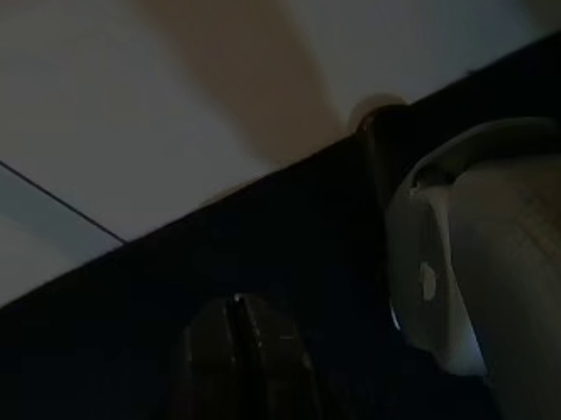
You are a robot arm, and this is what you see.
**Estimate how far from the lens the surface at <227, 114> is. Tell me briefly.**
0.596m or so.

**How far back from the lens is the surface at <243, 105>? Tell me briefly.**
Around 0.595m.

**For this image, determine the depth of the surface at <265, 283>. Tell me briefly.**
Close to 0.610m.

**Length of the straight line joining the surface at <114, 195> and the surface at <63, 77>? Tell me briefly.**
Approximately 0.112m.

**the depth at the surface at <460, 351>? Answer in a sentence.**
Its depth is about 0.300m.

